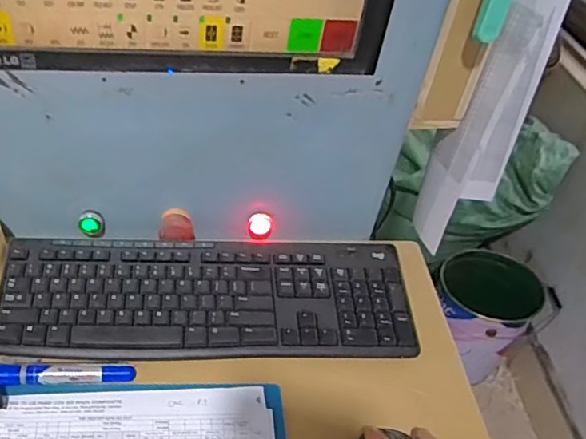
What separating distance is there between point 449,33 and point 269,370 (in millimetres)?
364

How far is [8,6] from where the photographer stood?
466 millimetres

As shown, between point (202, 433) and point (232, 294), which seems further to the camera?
point (232, 294)

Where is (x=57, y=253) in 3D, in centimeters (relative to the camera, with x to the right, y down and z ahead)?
(-25.6, 3.6, 56.1)

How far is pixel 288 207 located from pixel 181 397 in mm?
265

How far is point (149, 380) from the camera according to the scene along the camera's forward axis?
50.2 cm

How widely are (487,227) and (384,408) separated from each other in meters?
1.355

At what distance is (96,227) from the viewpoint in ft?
2.009

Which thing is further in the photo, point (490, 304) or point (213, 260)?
point (490, 304)

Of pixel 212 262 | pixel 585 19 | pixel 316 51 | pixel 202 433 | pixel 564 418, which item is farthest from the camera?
pixel 585 19

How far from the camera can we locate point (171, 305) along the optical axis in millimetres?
548

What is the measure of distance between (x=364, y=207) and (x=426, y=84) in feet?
0.486

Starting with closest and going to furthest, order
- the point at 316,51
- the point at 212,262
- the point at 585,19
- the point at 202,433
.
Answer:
the point at 202,433
the point at 316,51
the point at 212,262
the point at 585,19

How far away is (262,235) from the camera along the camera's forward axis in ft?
2.138

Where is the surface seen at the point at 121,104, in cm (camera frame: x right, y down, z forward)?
(-17.0, -11.3, 53.7)

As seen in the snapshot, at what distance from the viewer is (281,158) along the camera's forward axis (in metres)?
0.615

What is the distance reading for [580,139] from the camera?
70.11 inches

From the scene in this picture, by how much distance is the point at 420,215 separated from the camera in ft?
2.373

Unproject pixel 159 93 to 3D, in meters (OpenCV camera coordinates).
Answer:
(-0.132, -0.121, 0.537)

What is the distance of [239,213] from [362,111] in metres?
0.183

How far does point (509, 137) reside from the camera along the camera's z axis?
2.385 ft

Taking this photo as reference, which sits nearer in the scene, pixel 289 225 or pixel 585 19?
pixel 289 225

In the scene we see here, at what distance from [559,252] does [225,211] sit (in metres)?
1.451
